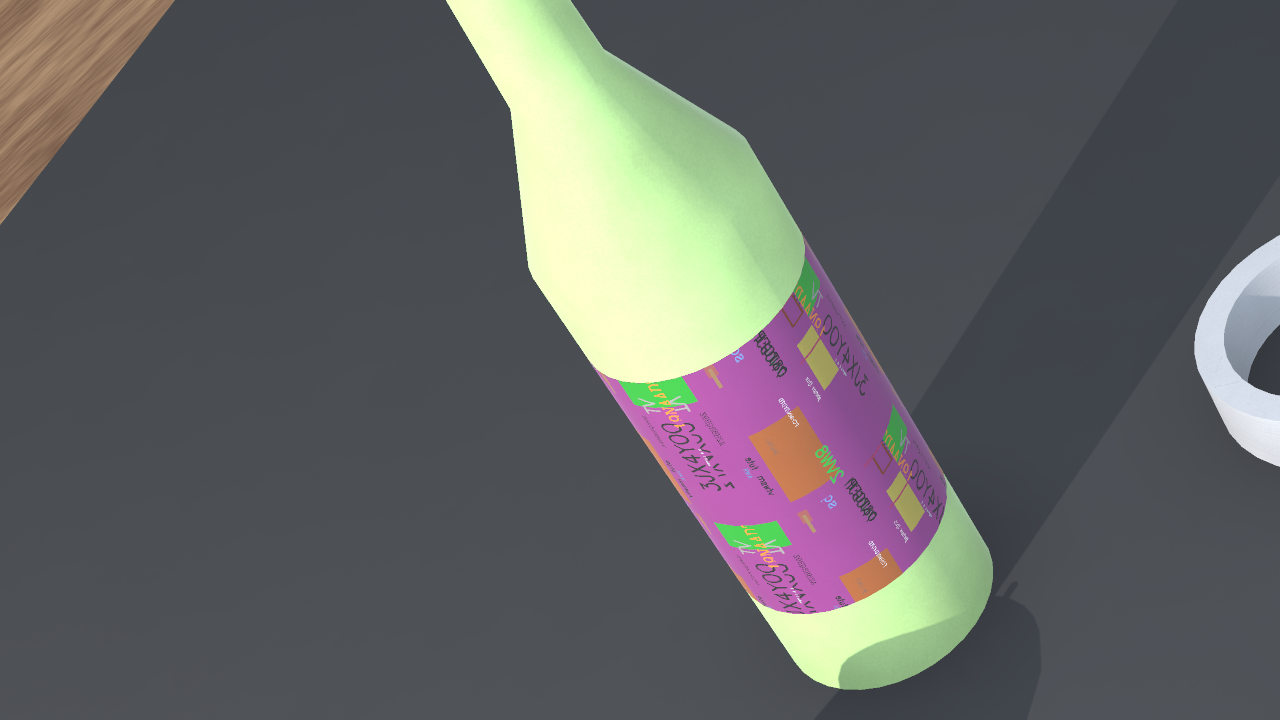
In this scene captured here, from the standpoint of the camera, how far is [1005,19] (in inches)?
44.09

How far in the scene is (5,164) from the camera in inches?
117.65

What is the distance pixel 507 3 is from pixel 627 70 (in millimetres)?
49

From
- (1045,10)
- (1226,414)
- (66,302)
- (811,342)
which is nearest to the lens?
(811,342)

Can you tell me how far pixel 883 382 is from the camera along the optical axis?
84.4 cm

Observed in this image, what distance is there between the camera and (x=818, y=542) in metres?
0.84

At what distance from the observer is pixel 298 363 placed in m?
1.19

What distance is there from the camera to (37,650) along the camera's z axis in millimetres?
1127

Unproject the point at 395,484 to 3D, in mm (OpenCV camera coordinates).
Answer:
(-99, 51, 1090)

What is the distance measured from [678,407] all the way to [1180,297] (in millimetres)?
232

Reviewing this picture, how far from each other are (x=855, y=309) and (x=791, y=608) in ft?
0.64

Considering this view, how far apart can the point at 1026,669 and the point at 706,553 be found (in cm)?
15.3

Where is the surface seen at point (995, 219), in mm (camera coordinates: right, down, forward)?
(136, -54, 1028)

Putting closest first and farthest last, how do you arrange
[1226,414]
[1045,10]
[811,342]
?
[811,342] → [1226,414] → [1045,10]

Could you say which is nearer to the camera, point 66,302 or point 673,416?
point 673,416

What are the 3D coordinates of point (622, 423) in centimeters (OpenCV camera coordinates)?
(-0.7, 2.5, 104.8)

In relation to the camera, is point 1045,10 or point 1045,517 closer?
point 1045,517

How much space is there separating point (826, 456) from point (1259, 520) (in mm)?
146

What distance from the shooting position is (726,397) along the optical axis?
800 millimetres

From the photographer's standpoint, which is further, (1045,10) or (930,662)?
(1045,10)

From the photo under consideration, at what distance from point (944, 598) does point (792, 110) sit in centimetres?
33.5

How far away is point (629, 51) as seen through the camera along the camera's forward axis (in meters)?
1.25

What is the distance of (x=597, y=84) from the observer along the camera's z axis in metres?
0.76
